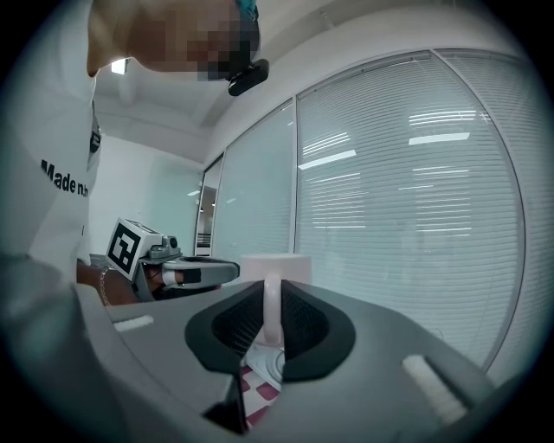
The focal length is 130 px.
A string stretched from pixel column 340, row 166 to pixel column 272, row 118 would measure 0.934 m.
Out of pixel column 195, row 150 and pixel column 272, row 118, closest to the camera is pixel column 272, row 118.
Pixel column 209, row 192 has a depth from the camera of 2.467 m.
